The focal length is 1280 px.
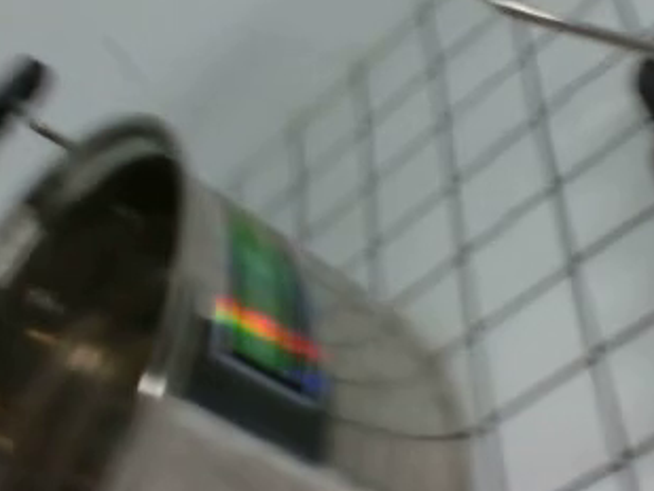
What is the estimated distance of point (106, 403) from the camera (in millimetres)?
522

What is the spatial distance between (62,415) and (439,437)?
170mm

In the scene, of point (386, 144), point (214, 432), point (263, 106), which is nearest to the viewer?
point (214, 432)

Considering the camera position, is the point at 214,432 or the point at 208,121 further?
the point at 208,121

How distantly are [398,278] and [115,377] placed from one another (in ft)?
0.40

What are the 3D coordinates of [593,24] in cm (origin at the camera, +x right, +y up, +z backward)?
(10.3, 8.5, -49.5)

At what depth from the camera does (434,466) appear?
16.27 inches

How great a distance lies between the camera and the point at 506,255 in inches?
18.45

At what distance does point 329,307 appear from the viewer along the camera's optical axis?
0.41m

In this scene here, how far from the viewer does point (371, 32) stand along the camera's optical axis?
63.0cm

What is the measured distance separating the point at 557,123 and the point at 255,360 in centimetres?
17.5

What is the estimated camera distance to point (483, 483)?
42.4cm

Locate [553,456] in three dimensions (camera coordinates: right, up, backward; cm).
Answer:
(7.0, -6.5, -40.6)

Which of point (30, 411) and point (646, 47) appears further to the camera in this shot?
point (30, 411)

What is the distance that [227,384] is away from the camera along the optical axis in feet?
1.17

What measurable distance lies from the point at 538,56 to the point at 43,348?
0.753 feet

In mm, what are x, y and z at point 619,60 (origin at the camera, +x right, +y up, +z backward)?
(107, 68, -472)

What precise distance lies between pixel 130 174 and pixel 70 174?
0.03 meters

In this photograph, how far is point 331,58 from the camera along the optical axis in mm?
640

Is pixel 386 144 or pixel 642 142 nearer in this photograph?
pixel 642 142

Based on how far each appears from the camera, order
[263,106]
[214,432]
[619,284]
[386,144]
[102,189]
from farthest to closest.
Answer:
[263,106]
[386,144]
[102,189]
[619,284]
[214,432]

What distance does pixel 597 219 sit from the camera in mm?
439

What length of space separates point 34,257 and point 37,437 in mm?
72
